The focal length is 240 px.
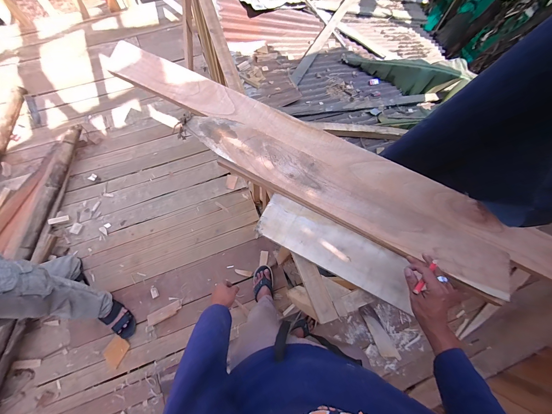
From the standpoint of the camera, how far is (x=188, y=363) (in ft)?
1.138

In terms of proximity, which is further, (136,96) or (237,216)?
(136,96)

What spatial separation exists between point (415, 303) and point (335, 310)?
18.6 cm

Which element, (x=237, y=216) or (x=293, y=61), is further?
(x=293, y=61)

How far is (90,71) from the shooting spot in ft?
5.570

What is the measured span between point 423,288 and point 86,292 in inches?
51.32

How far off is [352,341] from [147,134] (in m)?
1.760

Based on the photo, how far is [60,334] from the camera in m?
1.233

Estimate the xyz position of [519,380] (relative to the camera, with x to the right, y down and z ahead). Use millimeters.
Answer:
(1238, 883, 1218)

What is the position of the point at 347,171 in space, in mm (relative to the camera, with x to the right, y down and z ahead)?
(198, -97, 662)

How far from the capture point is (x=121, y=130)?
1.568 metres

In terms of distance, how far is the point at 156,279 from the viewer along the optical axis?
131.1 cm

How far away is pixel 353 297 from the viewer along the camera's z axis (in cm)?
61.3

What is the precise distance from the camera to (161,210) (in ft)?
4.750

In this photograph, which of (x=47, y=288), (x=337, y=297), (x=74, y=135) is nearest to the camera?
(x=337, y=297)

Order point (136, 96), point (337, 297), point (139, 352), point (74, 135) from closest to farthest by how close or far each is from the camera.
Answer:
point (337, 297) → point (139, 352) → point (74, 135) → point (136, 96)

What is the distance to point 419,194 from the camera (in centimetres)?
63.4

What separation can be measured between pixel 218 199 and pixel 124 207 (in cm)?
56.3

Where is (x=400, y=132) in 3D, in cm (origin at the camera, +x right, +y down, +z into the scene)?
(115.7, -69.3, 223.3)

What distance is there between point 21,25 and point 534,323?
3.921 meters

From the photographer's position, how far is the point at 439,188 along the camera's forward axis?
65.5cm

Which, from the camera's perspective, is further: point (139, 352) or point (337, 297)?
point (139, 352)

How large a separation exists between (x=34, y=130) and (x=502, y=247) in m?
2.434
